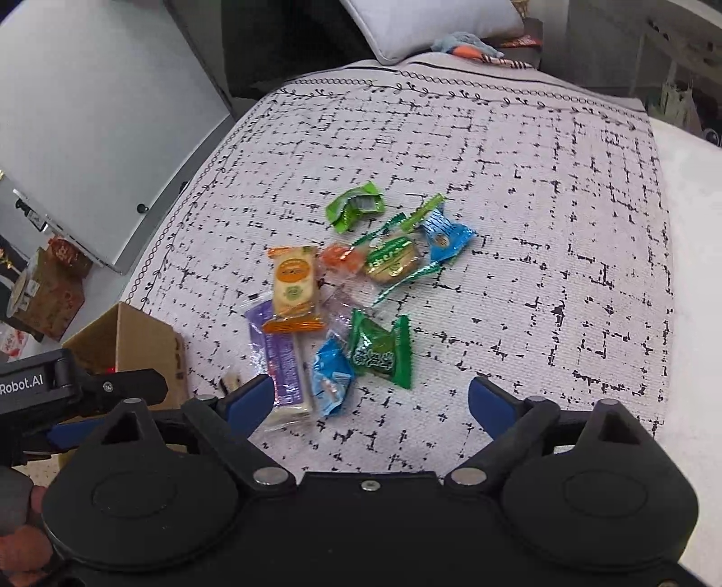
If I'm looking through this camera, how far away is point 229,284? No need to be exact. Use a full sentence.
Point 229,284 lies at roughly 34 cm from the camera.
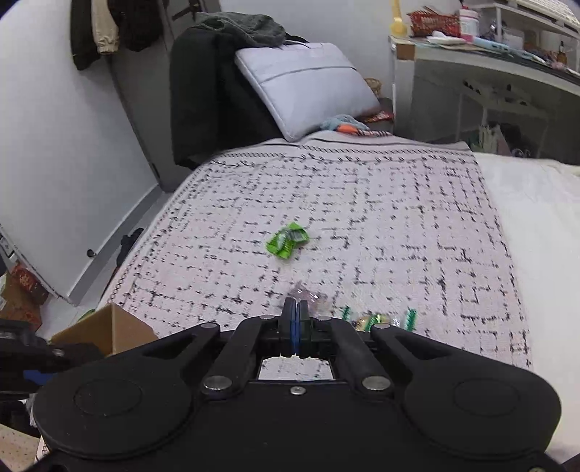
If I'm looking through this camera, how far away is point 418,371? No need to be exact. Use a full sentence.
Point 418,371 lies at roughly 6 cm from the camera.
